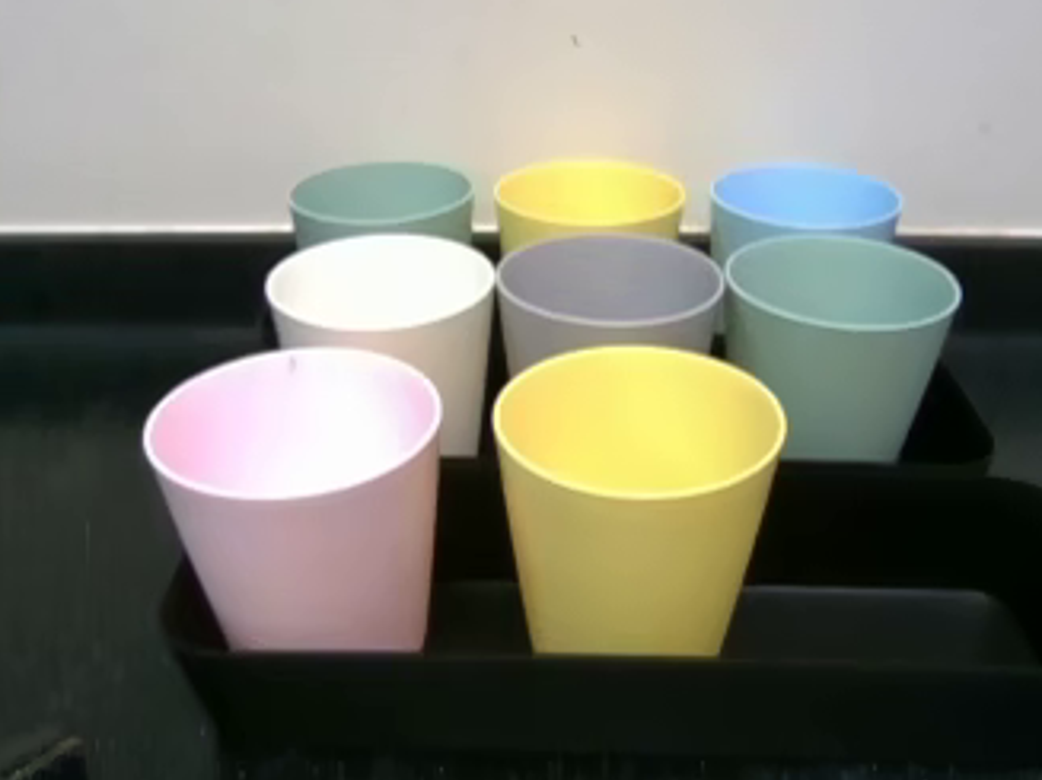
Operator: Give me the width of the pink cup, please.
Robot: ~68 millimetres
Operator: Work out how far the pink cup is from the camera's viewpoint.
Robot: ~247 millimetres
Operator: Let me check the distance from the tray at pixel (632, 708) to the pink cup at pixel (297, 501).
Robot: ~101 millimetres
